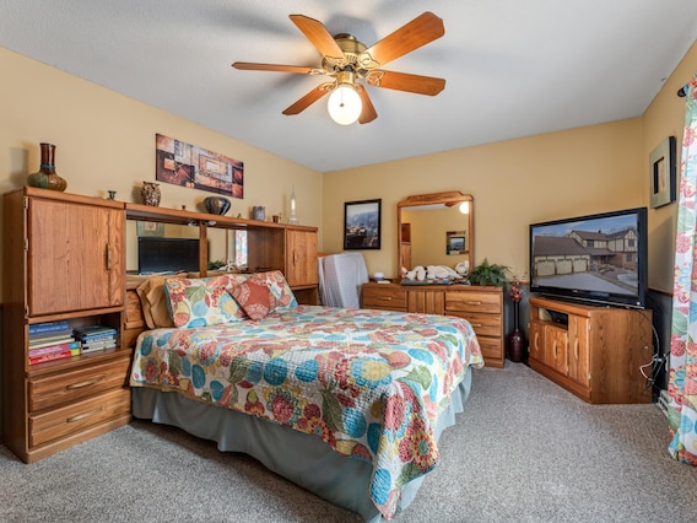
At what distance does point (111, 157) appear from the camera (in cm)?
257

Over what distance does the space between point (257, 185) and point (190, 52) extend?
71.1 inches

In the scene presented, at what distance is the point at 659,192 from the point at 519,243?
126 centimetres

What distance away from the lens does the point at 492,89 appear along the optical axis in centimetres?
248

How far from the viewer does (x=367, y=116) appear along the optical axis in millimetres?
2461

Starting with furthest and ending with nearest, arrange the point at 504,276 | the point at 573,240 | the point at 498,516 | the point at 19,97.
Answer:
the point at 504,276 > the point at 573,240 > the point at 19,97 > the point at 498,516

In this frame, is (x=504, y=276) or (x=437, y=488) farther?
(x=504, y=276)

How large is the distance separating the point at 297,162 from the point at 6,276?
310cm

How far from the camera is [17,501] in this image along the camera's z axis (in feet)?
5.12

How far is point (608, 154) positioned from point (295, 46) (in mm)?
3135

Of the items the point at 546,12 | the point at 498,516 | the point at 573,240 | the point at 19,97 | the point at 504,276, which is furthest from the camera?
the point at 504,276

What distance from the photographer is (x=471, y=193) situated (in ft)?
12.7

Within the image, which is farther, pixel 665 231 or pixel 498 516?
pixel 665 231

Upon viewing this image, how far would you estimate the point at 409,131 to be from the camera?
132 inches

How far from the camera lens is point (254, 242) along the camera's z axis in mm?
3698

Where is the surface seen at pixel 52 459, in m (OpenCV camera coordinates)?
(-1.70, 1.14, 1.88)

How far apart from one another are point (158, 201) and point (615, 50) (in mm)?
3463

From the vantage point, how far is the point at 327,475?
1.54 metres

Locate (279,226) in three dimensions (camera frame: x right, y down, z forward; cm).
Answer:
(-76, -38, 357)

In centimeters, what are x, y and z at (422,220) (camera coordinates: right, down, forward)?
(95, -52, 412)

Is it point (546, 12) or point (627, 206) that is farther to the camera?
point (627, 206)

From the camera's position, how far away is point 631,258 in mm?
2465

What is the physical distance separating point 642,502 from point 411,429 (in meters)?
1.17
